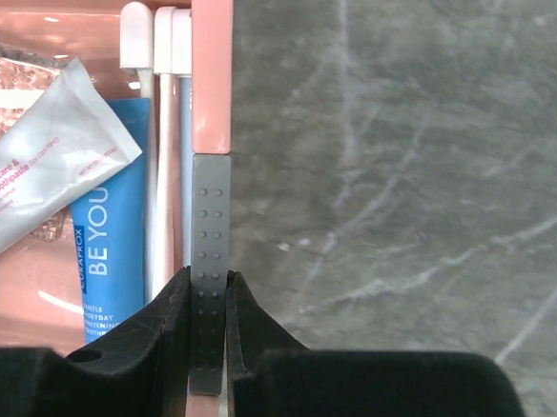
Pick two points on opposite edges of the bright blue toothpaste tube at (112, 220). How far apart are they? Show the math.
Real size ≈ 3.2 cm
Opposite edges: (72, 219), (143, 221)
Size in pixels = √((143 - 72)² + (221 - 219)²) = 71 px
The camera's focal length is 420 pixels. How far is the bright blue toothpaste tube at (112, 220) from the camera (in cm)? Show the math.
Distance = focal length · real size / size in pixels = 420 · 3.2 / 71 = 18.9 cm
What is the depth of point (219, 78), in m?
0.110
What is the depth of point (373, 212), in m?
0.199
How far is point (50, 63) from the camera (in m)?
0.186
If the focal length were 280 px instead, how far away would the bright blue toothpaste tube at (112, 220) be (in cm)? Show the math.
Distance = focal length · real size / size in pixels = 280 · 3.2 / 71 = 12.6 cm
